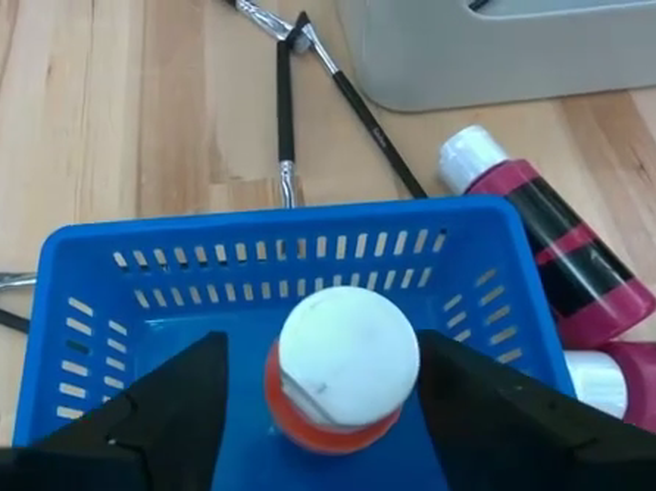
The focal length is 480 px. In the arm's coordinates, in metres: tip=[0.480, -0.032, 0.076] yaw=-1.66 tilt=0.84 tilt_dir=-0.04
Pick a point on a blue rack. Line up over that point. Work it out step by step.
Blue rack: pixel (252, 272)
Where the gripper would land: (329, 352)
Gap right in the image ≈ -0.025 m
Gap up in the image ≈ 0.047 m
Image right, in the arm's axes = (cos(yaw), sin(yaw)) = (cos(-1.66), sin(-1.66)) = (-0.089, -0.996)
Image up, in the arm's axes = (-sin(yaw), cos(yaw)) = (0.996, -0.089)
Move = gap right · image right + gap up · image up = -0.025 · (-0.089, -0.996) + 0.047 · (0.996, -0.089) = (0.049, 0.021) m
Goal = tip + move = (0.480, -0.032) + (0.049, 0.021) = (0.529, -0.011) m
Distance to move = √(0.049² + 0.021²) = 0.053 m
Lined up before moving (within 0.02 m)? 0.053 ≥ 0.02, so no
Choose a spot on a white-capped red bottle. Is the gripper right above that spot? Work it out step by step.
White-capped red bottle: pixel (337, 365)
Where the gripper would land: (329, 352)
Gap right in the image ≈ 0.001 m
Gap up in the image ≈ -0.009 m
Image right, in the arm's axes = (cos(yaw), sin(yaw)) = (cos(-1.66), sin(-1.66)) = (-0.089, -0.996)
Image up, in the arm's axes = (-sin(yaw), cos(yaw)) = (0.996, -0.089)
Move = gap right · image right + gap up · image up = 0.001 · (-0.089, -0.996) + (-0.009) · (0.996, -0.089) = (-0.009, 0.000) m
Goal = tip + move = (0.480, -0.032) + (-0.009, 0.000) = (0.471, -0.032) m
Distance to move = √((-0.009)² + 0.000²) = 0.009 m
Lined up (within 0.02 m)? 0.009 < 0.02, so yes
